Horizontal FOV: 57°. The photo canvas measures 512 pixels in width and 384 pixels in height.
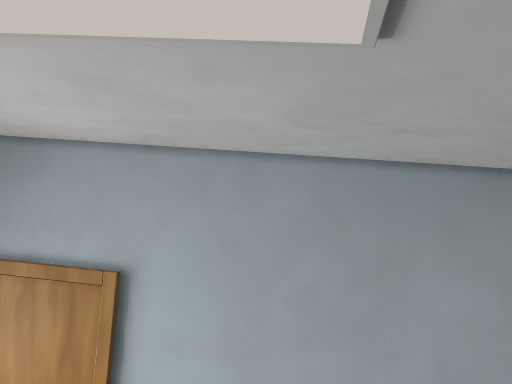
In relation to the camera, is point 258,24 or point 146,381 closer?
point 258,24

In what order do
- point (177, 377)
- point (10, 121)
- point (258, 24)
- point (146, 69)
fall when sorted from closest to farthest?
point (258, 24), point (146, 69), point (10, 121), point (177, 377)

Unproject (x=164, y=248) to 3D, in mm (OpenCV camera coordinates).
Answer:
(-359, 222, 1845)

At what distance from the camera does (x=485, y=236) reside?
1.68 m

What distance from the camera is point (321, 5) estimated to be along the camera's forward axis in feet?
1.54

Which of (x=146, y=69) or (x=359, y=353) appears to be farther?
(x=359, y=353)

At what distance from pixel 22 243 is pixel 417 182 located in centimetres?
158.4

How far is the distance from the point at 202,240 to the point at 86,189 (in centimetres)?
52.4

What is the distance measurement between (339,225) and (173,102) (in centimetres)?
92.2

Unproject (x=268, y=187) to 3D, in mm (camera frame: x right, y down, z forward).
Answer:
(48, -17, 1800)

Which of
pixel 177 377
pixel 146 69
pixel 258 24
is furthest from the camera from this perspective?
pixel 177 377

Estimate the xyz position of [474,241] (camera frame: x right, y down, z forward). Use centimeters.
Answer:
(78.4, 17.8, 168.6)

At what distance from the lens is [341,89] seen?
82.7cm

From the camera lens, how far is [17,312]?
1895 millimetres

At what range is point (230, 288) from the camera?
1.80 meters

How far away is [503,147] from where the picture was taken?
1.27 m

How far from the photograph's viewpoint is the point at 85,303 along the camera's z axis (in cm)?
185.6

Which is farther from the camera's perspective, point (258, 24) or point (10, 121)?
point (10, 121)

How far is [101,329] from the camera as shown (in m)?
1.83

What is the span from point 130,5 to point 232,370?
1549 mm

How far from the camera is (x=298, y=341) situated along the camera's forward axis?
5.757ft

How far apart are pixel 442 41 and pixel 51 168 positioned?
5.666 feet

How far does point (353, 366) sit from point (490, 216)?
0.73m
